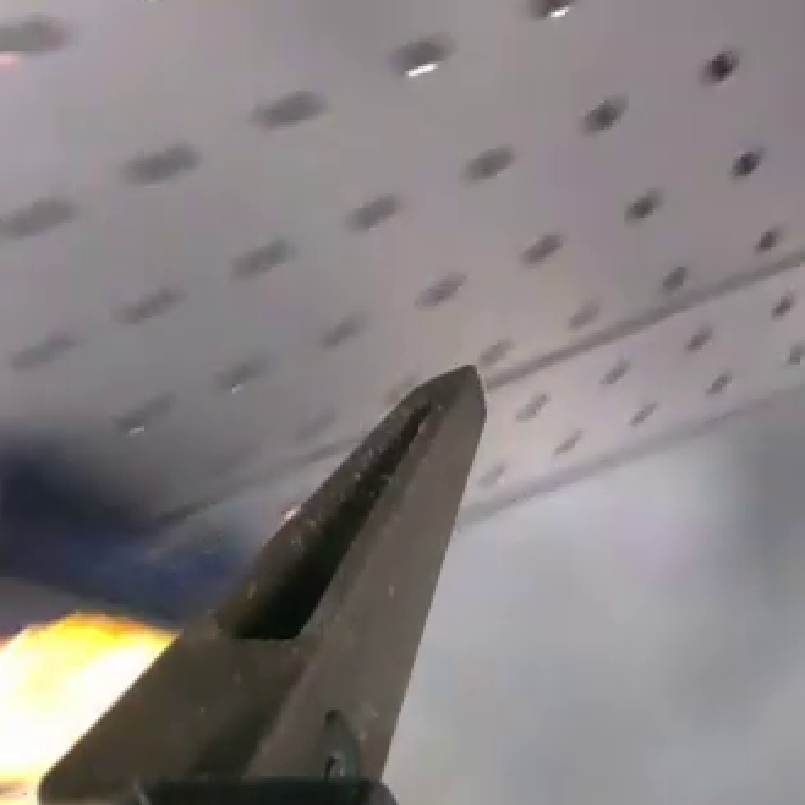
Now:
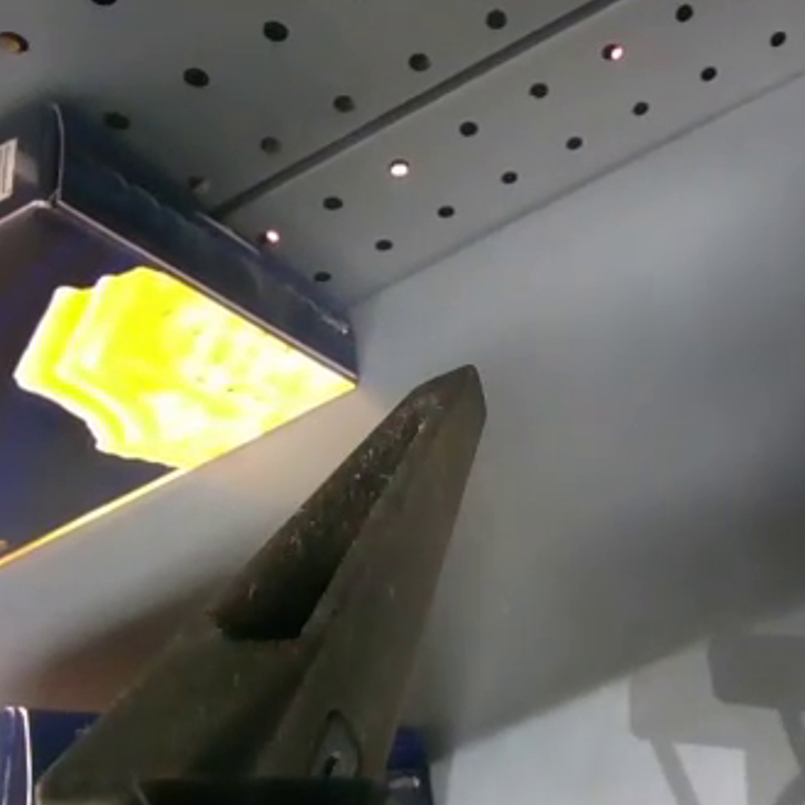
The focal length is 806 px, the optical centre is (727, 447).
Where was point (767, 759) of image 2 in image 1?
out of view
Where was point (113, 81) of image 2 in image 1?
[67, 410]
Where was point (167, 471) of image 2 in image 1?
hidden
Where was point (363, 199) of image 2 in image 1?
hidden
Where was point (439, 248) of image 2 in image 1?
hidden
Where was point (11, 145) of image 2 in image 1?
out of view
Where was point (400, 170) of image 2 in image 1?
hidden
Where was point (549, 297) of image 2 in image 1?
[533, 607]
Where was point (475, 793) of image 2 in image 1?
out of view
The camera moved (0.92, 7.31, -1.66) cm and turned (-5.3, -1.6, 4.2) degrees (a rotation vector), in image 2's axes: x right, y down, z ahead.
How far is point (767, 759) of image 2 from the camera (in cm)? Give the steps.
Match in image 1: out of view, so can't triangulate
Depth by eye ≈ 18.0 cm
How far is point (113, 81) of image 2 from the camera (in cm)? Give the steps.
Match in image 1: (67, 410)
Lens distortion: too large to triangulate
Depth by eye ≈ 18.8 cm
